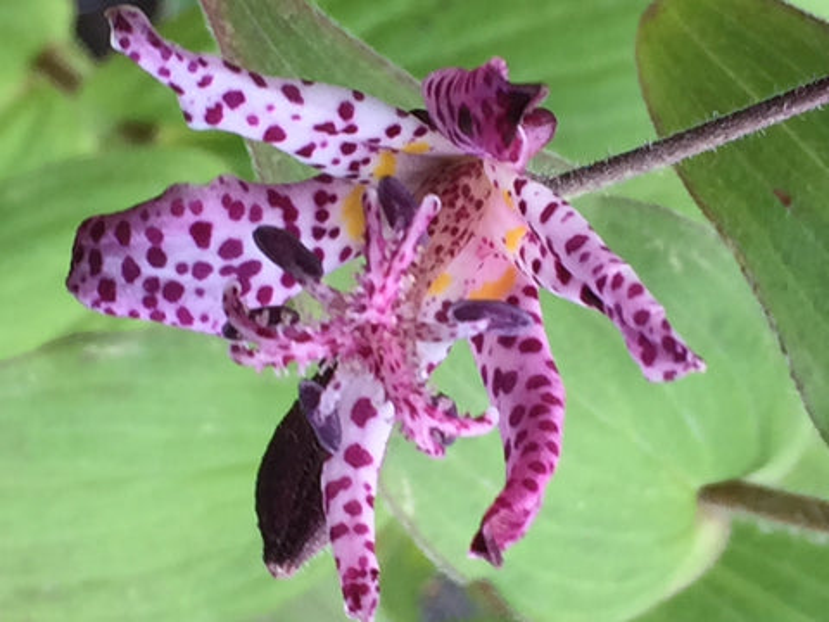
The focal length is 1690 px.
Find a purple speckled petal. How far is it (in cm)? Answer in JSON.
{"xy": [280, 107], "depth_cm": 12.6}
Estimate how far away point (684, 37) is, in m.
0.155
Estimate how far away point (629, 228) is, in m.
0.169
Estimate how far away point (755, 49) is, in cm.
15.4
